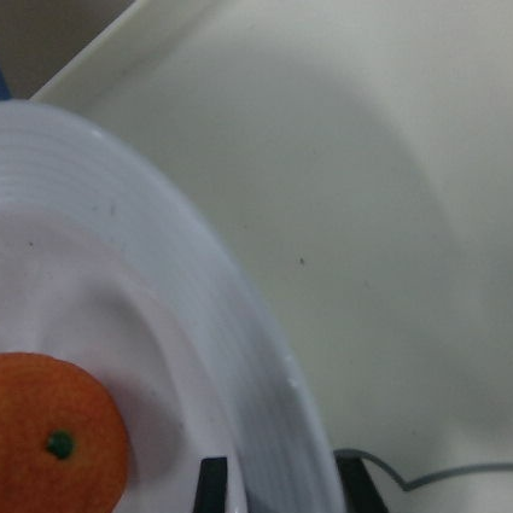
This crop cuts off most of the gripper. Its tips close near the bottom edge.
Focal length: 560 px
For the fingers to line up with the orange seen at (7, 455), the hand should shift 7.2cm left.
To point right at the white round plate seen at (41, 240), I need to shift 6.9cm left and 7.1cm up.
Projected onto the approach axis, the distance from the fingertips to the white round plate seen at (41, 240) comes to 1.0cm.
